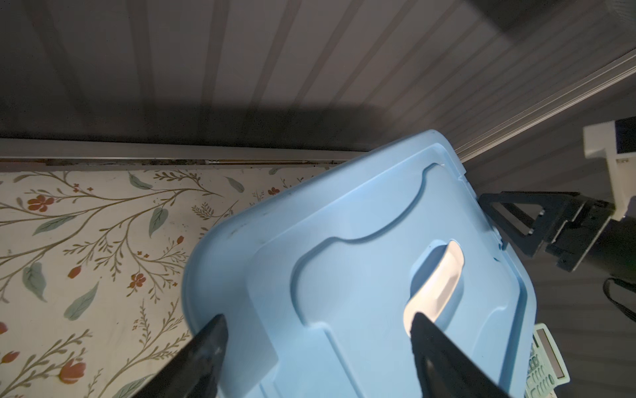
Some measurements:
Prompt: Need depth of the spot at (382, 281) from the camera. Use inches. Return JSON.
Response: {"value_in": 6.1}

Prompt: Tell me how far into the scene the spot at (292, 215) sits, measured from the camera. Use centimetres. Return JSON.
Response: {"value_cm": 13.6}

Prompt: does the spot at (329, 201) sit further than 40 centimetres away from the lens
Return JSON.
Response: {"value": false}

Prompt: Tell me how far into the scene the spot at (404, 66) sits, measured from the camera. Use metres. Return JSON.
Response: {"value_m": 0.307}

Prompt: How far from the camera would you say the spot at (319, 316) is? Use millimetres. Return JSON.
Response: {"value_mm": 124}

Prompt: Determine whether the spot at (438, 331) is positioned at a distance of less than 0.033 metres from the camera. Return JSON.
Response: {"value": false}

